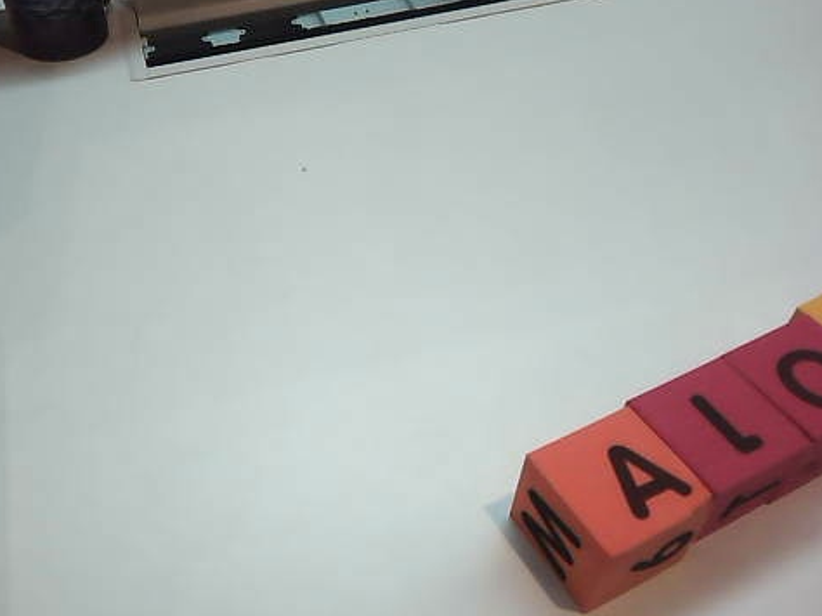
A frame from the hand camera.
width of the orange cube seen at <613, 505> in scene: 65 mm
